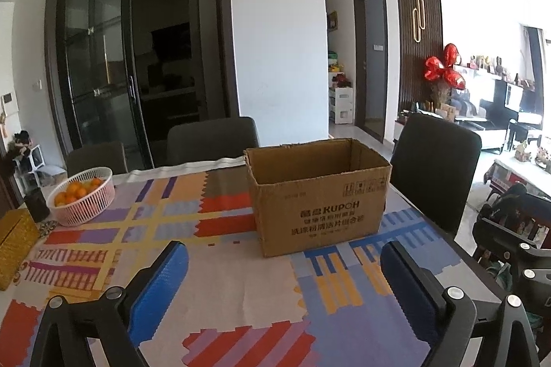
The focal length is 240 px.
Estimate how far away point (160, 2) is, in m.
1.319
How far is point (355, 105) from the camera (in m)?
3.609
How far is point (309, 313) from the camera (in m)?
0.304
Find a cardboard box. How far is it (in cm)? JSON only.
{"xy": [318, 198], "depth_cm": 36.8}
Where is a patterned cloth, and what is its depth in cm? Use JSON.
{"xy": [224, 285], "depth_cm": 35.5}
